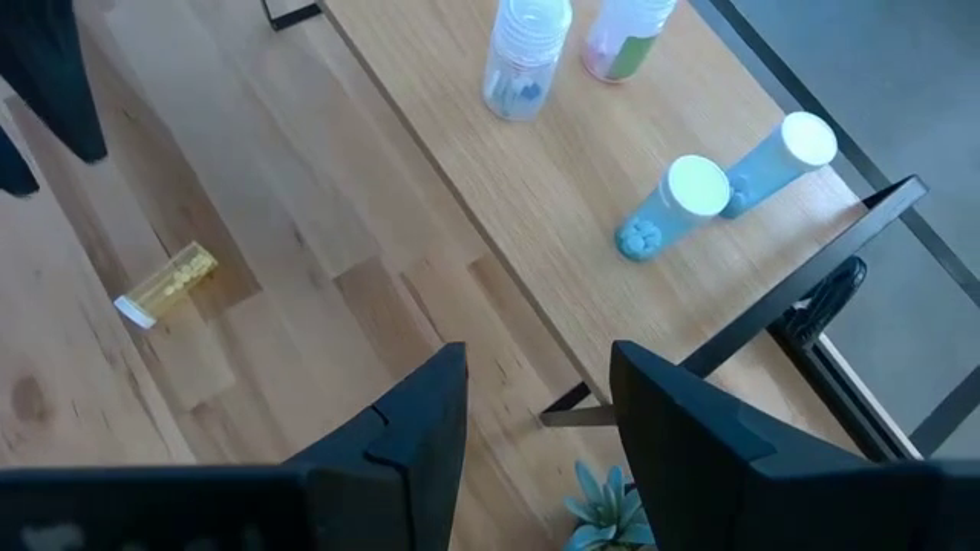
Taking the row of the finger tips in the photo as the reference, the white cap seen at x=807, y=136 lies above it.
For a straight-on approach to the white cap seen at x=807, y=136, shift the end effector 4.8 inches right and 1.5 inches up.
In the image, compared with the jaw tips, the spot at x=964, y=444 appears lower.
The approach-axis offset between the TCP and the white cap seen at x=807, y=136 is 5.0 inches.
